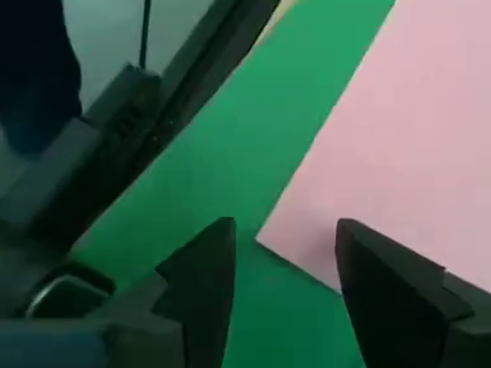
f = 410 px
Q: For the next grasp on the green sheet near (221, 172), shift left or shift right?
A: Left
Q: How far the fingers are from the pink sheet near (482, 153)?
A: Roughly 7.9 cm
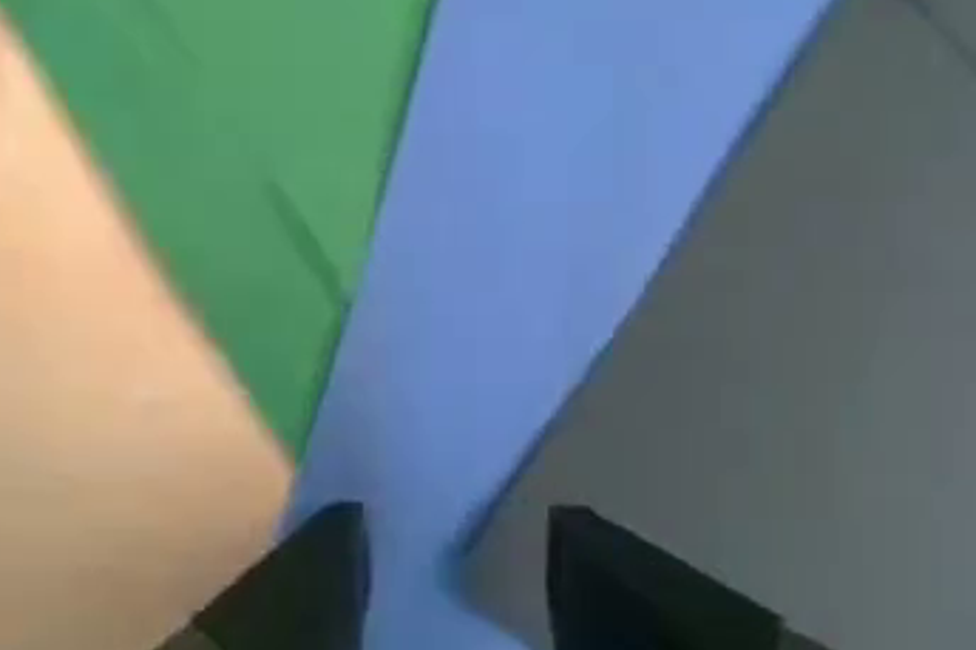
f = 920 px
Q: For the next grasp on the green sheet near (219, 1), shift left or shift right?
A: Left
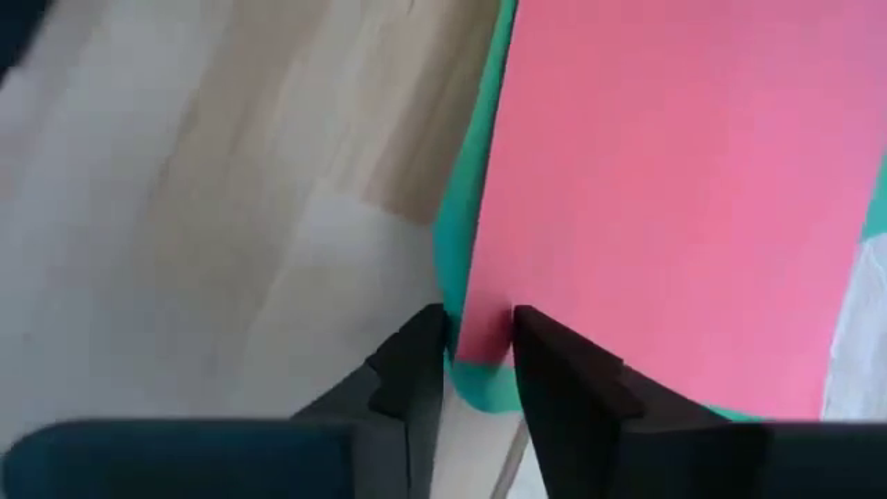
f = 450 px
Q: For the next grasp on the pink sheet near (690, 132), shift left or shift right?
A: Right
